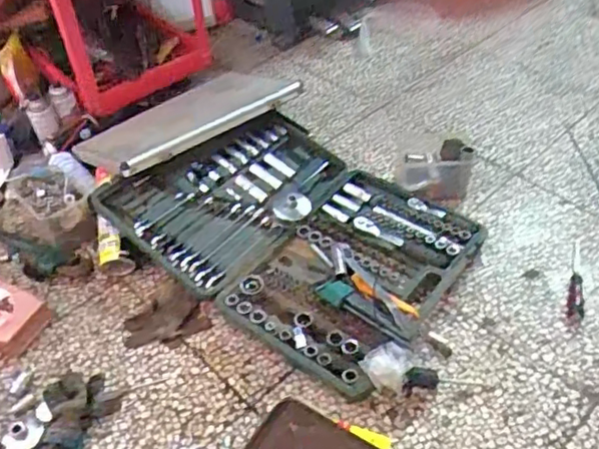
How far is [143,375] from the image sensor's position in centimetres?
105.3

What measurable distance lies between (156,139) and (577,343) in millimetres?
860

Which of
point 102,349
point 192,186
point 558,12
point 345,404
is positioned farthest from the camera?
point 558,12

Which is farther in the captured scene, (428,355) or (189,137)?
(189,137)

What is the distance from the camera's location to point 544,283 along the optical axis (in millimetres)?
1146

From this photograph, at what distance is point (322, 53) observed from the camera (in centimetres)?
173.1

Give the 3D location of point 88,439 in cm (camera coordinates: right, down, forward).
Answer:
(-33.0, 33.6, 96.6)

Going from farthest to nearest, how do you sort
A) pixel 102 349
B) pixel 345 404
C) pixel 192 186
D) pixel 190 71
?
pixel 190 71
pixel 192 186
pixel 102 349
pixel 345 404

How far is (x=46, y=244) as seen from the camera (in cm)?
126.5

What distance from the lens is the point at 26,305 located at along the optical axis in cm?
109.6

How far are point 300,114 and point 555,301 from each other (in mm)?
735

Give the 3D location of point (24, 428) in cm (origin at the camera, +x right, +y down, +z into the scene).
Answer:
(-41.8, 31.0, 93.9)

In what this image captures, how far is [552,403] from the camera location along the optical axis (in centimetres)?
98.2

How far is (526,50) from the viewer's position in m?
1.693

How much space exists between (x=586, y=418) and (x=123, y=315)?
0.801 metres

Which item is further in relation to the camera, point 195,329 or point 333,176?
point 333,176

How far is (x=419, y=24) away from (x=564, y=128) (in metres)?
0.572

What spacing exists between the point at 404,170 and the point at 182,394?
0.627m

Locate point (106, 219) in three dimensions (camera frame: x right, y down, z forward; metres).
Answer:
(-0.376, -0.009, 1.203)

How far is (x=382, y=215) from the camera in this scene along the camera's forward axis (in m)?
1.231

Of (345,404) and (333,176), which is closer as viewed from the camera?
(345,404)

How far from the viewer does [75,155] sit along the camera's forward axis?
4.305 feet

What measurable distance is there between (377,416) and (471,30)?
122.5 cm
